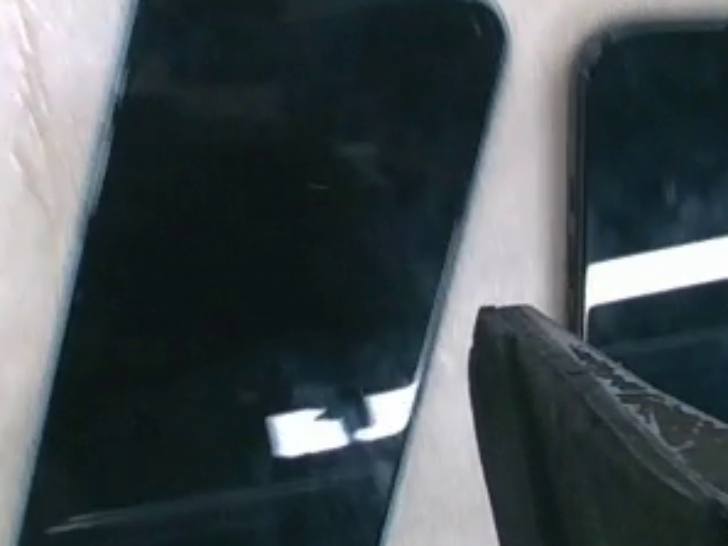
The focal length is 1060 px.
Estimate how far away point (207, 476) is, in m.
0.21
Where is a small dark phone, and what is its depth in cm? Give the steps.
Pixel: (312, 67)
Edges: (74, 280), (422, 366)
Apparent size = √((422 − 74)² + (366 − 280)²) = 358 px
Physical size ≈ 7.0 cm
Depth = focal length × physical size ÷ apparent size = 1060 × 7.0 ÷ 358 = 20.7 cm
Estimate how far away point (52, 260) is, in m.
0.20
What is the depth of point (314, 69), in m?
0.20
